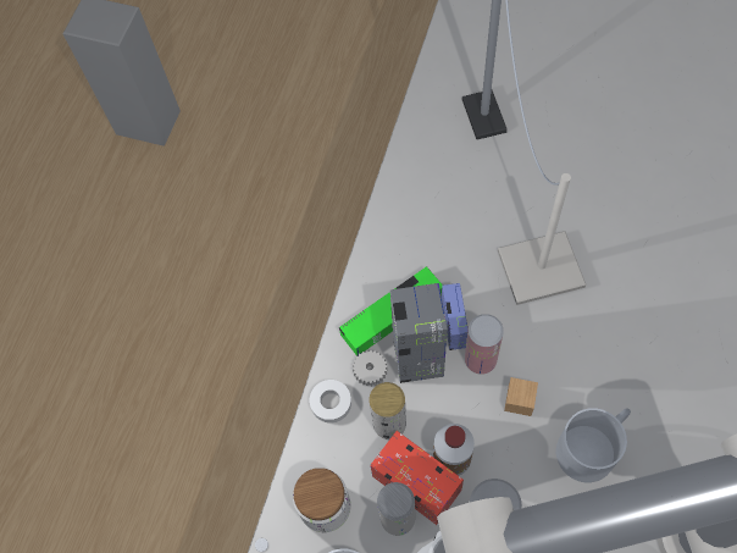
Operator: Along the viewing direction, how far away is the box at (454,316)? No need to be exact.
Robot: 1.5m
Operator: depth check: the can at (397,508) beyond the surface at (530,283)?
Robot: No
Operator: Is the camera closer to the surface at (432,486) than to the surface at (587,521)?
Robot: No
Operator: For this image, determine the depth of the surface at (511,277). No need to be exact.
Robot: 1.6m
Operator: need distance the can at (397,508) to the surface at (384,479)
No need to be exact.
Robot: 0.1m
Operator: Camera distance of the surface at (559,502)? No need to be exact.
Robot: 1.0m
Operator: Can you tell if the surface at (589,16) is closer to the camera than the surface at (384,479)?
Robot: No
